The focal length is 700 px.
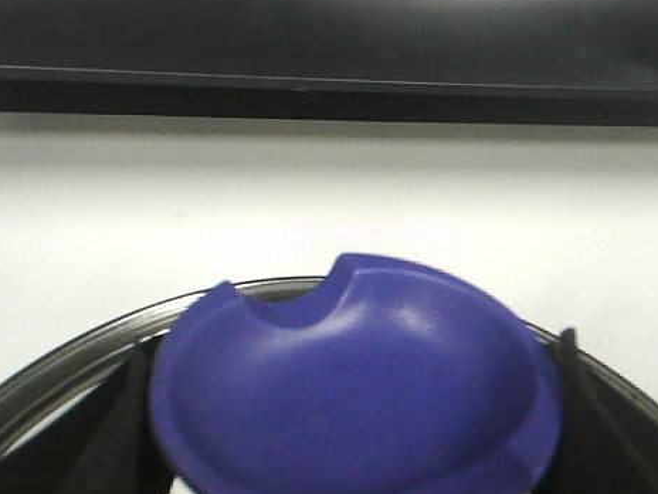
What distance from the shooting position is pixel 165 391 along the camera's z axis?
107mm

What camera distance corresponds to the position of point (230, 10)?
351 mm

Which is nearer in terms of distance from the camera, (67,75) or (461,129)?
(67,75)

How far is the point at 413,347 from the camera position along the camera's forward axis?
126 millimetres

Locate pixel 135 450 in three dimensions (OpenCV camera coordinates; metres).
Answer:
(-0.026, 0.027, 0.099)

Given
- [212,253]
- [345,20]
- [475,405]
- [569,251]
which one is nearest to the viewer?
[475,405]

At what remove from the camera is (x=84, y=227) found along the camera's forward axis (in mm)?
420

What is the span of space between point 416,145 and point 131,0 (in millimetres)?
192

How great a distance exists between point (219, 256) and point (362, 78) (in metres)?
0.151

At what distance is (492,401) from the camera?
117 millimetres

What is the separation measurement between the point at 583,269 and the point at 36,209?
0.361 m

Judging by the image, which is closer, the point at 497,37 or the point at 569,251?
the point at 497,37

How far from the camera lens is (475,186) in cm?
46.0

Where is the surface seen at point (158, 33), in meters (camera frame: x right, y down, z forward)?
(-0.084, -0.105, 0.342)

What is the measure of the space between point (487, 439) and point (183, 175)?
0.336 meters

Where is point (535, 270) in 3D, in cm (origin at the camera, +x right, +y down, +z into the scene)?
(14.5, 1.6, 48.8)

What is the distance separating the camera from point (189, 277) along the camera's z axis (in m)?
0.443

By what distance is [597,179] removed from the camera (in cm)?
47.3

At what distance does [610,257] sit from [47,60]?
38.3cm

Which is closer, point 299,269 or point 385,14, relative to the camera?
point 385,14

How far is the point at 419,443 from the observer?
0.374ft

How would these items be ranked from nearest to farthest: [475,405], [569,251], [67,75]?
[475,405] < [67,75] < [569,251]

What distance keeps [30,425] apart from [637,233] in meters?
0.418
